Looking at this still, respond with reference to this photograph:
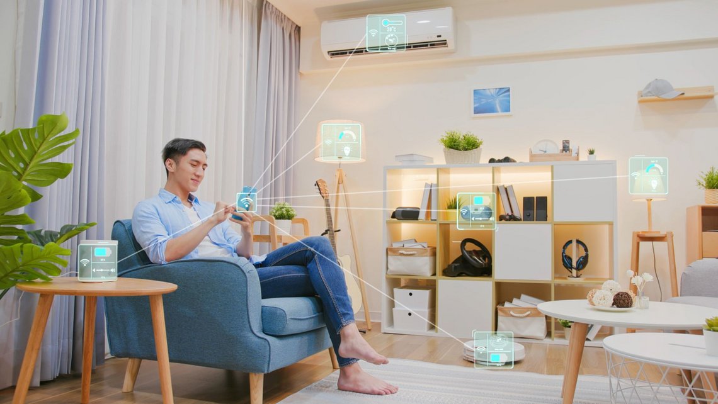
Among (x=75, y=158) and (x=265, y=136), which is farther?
(x=265, y=136)

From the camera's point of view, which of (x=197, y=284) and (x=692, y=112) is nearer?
(x=197, y=284)

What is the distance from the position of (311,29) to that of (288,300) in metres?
3.05

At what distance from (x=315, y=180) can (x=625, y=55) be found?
246 cm

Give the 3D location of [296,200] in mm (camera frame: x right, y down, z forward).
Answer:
(-510, -13, 4539)

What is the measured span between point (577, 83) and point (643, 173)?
79cm

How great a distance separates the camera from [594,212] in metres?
3.50

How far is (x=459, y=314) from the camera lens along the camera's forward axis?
12.0 ft

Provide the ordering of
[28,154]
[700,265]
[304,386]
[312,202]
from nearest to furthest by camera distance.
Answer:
[28,154] < [304,386] < [700,265] < [312,202]

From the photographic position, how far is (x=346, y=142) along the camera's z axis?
4.05 m

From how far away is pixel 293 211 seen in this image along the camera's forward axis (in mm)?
3559

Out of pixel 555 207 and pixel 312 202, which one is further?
pixel 312 202

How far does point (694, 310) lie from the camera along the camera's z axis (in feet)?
6.95

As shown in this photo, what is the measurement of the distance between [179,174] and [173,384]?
88 cm

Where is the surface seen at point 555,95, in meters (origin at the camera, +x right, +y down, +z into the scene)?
(1.41, -0.77, 4.00)

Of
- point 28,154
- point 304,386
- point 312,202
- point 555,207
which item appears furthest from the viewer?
point 312,202

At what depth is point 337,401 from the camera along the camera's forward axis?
6.93 ft

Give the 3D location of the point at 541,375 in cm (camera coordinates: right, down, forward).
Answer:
(85, 81, 259)

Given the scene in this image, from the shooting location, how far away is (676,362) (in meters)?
1.44

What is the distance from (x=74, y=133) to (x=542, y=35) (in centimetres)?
327

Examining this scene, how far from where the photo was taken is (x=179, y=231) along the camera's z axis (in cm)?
226

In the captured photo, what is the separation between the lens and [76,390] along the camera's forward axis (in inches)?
89.4

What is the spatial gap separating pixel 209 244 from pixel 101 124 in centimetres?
83
